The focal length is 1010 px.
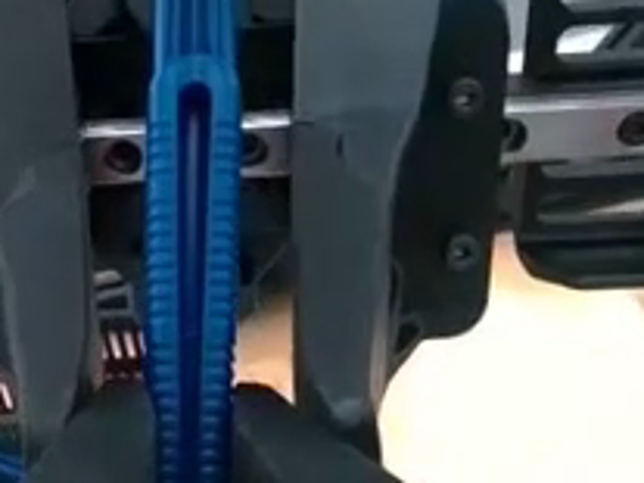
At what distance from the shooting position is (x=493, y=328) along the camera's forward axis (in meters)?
0.49

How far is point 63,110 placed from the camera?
134 millimetres

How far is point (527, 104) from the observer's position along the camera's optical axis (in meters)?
0.17

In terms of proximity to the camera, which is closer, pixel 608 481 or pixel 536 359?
pixel 608 481

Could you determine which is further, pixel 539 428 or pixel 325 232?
pixel 539 428

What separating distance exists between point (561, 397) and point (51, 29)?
1.159 feet

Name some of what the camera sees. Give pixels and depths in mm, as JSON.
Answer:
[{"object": "blue razor", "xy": [185, 160], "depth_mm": 106}]

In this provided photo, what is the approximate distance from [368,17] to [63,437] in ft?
0.26

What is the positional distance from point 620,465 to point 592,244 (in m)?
0.25

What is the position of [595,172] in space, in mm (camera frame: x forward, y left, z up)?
(191, -46, 12)

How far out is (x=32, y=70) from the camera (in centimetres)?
13.6

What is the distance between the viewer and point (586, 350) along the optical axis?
18.60 inches

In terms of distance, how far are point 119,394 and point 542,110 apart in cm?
9.6

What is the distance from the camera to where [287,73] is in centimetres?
16.3

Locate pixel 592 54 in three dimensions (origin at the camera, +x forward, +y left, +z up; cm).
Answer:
(18.1, -4.3, 3.1)

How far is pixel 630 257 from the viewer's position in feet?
0.62

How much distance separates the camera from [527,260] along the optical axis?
187 millimetres
